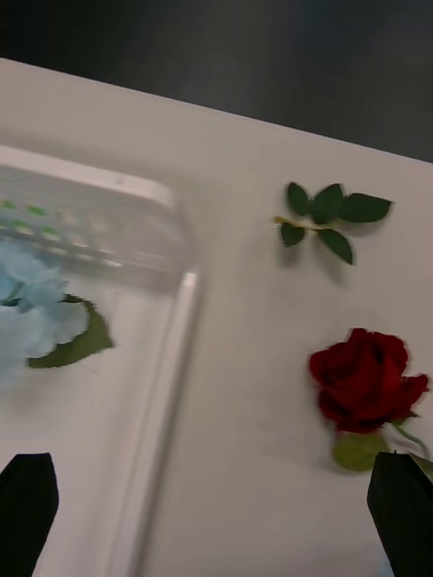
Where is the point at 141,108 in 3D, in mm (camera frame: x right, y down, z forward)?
(-84, -206, 402)

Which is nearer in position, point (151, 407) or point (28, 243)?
point (151, 407)

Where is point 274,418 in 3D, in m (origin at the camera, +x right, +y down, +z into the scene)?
(0.056, 0.121, 0.326)

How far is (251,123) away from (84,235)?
0.240m

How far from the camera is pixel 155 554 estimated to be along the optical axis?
0.944 ft

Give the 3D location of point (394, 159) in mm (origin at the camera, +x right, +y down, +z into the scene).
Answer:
(216, -156, 420)

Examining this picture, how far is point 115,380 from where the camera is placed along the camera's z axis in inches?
12.25

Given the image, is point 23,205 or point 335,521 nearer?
point 23,205

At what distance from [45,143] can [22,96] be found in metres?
0.069

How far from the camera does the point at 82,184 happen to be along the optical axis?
0.241m

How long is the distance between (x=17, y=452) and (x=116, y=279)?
16.7 centimetres

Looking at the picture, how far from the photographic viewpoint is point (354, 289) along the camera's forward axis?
36.9 cm

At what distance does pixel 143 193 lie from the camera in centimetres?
24.2

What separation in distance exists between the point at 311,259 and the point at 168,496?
0.263 meters

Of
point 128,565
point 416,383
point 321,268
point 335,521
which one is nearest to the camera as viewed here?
point 128,565

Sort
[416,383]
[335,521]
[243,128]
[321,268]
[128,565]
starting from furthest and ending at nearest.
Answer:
[243,128] → [321,268] → [335,521] → [416,383] → [128,565]

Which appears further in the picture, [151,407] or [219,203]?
[219,203]

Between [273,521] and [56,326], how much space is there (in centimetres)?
24.8

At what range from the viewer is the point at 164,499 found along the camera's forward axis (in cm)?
29.9

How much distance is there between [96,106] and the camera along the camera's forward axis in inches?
15.60

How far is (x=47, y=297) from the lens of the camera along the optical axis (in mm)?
260

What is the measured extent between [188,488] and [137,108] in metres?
0.397

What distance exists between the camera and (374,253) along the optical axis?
0.383 m
